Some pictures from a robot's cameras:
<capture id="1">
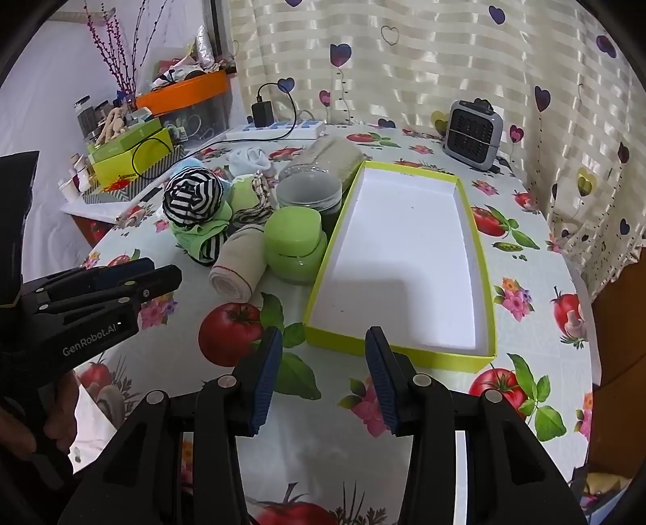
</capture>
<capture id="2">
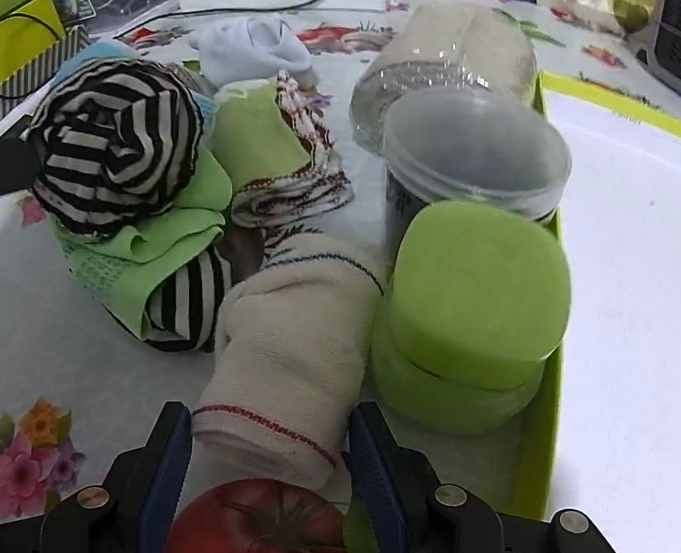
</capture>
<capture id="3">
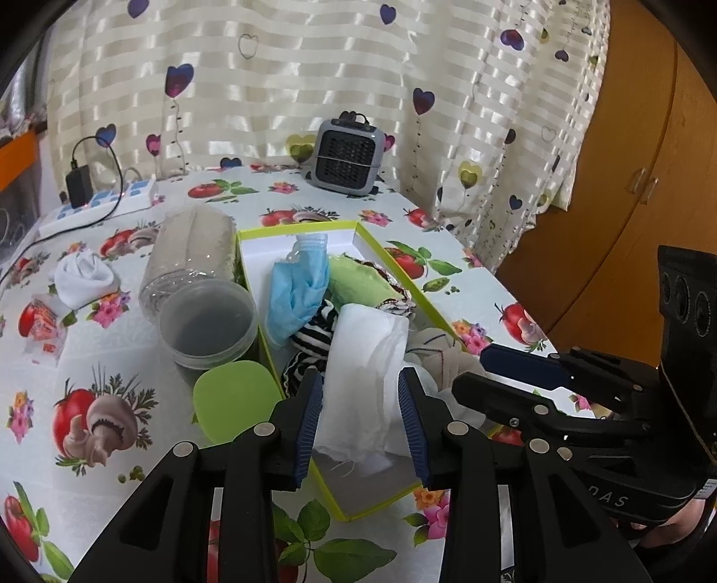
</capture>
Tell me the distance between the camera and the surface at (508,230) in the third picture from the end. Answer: The surface at (508,230) in the third picture from the end sits about 0.281 m away.
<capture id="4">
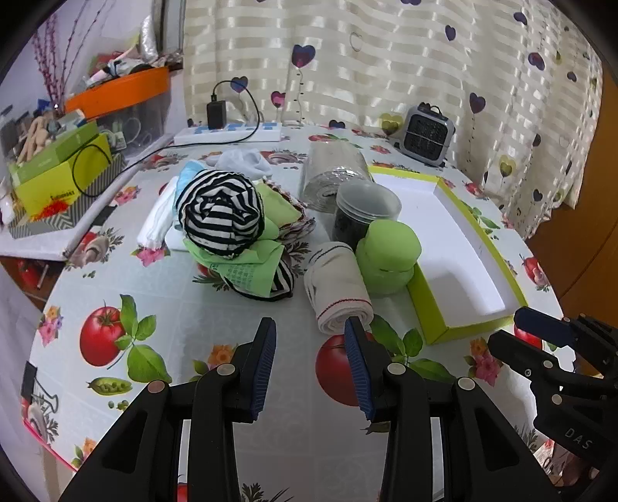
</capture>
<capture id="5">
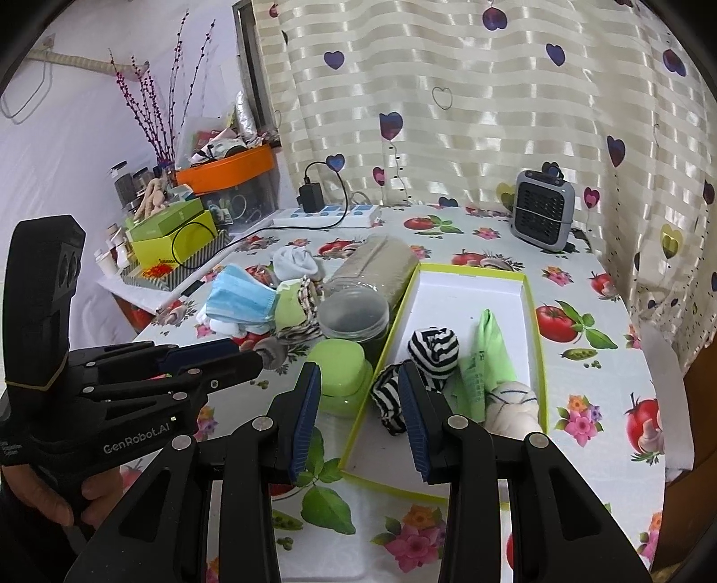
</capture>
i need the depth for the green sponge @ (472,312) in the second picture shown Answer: The green sponge @ (472,312) in the second picture shown sits about 0.099 m away.
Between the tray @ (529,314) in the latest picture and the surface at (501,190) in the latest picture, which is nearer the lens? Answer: That's the tray @ (529,314) in the latest picture.
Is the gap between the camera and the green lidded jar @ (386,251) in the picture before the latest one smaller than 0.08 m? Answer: no
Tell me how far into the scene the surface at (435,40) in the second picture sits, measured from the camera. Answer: 0.187 m.
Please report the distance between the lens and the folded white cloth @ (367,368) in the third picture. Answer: That's 0.154 m.
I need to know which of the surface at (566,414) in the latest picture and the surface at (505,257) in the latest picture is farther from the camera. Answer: My answer is the surface at (505,257) in the latest picture.
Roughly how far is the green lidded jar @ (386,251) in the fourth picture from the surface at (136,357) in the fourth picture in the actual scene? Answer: Roughly 0.233 m in a straight line.
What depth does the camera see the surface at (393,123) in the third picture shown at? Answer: Roughly 0.540 m.
